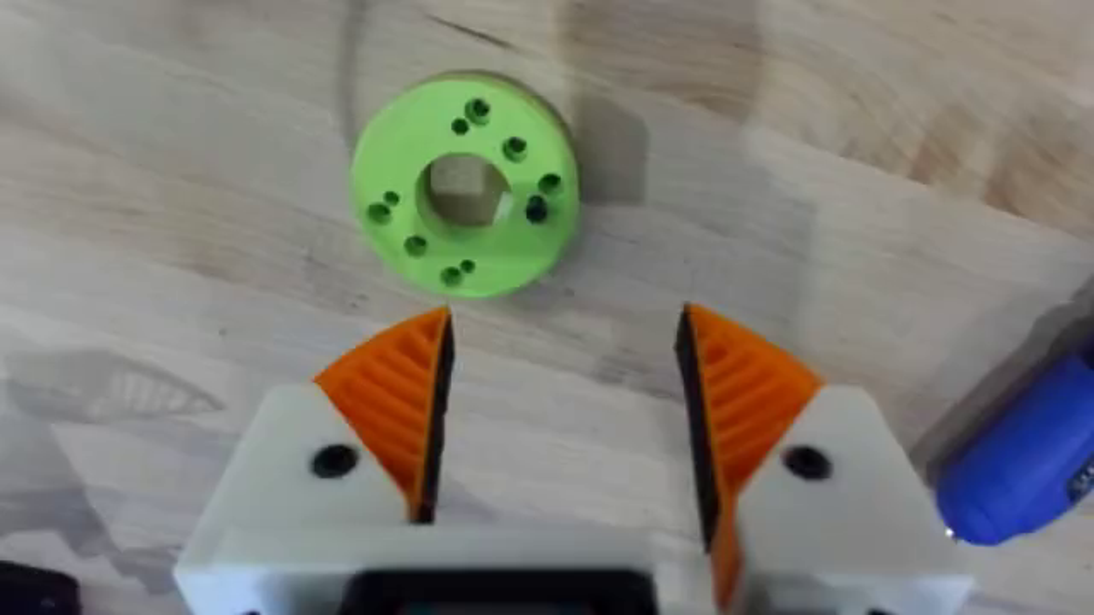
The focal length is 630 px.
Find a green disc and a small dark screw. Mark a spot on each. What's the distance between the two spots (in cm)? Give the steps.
Green disc: at (465, 113), depth ~ 22.8 cm
Small dark screw: at (807, 462), depth ~ 11.8 cm
Offset across the image ~ 12.7 cm
Depth offset = 22.8 - 11.8 = 11.0 cm
Straight-line distance = sqrt(offset across the image**2 + depth offset**2) = sqrt(12.7**2 + 11.0**2) = 16.8 cm
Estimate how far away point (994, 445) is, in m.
0.292
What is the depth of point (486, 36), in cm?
23.4
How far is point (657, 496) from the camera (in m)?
0.344
